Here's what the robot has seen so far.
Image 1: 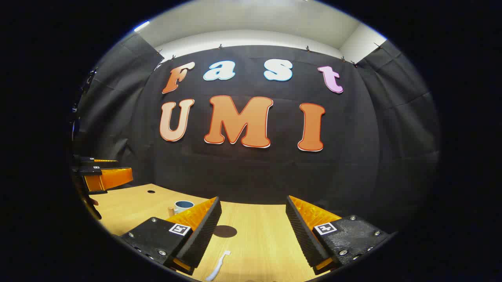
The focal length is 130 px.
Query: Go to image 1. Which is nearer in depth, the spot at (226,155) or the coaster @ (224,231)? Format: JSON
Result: {"answer": "coaster @ (224,231)"}
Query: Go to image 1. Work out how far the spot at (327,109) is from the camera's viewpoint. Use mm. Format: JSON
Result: {"answer_mm": 587}
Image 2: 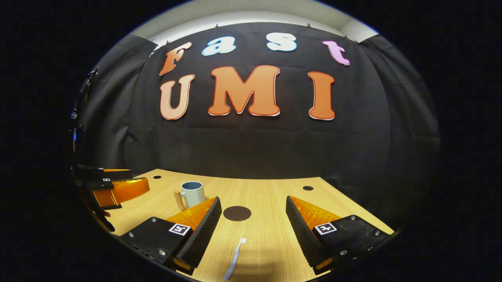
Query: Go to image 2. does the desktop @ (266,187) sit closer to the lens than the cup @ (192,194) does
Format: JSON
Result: {"answer": false}
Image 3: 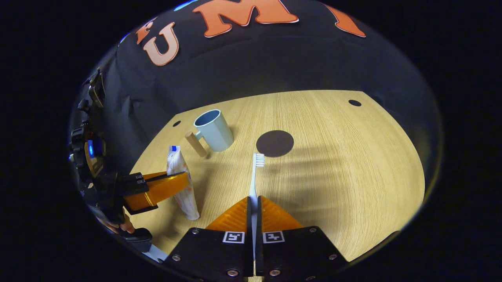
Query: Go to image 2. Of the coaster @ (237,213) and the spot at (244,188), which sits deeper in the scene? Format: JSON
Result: {"answer": "spot at (244,188)"}
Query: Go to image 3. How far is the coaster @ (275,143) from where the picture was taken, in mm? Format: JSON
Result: {"answer_mm": 298}
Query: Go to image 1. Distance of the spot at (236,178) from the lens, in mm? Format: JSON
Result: {"answer_mm": 640}
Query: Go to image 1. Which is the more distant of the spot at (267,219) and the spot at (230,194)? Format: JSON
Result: {"answer": "spot at (230,194)"}
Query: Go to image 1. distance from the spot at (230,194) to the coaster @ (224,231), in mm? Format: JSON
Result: {"answer_mm": 312}
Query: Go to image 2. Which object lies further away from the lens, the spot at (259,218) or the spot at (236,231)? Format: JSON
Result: {"answer": "spot at (259,218)"}
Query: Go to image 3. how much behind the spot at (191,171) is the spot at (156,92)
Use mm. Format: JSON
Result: {"answer_mm": 256}
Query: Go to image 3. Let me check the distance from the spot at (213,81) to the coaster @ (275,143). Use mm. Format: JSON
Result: {"answer_mm": 447}
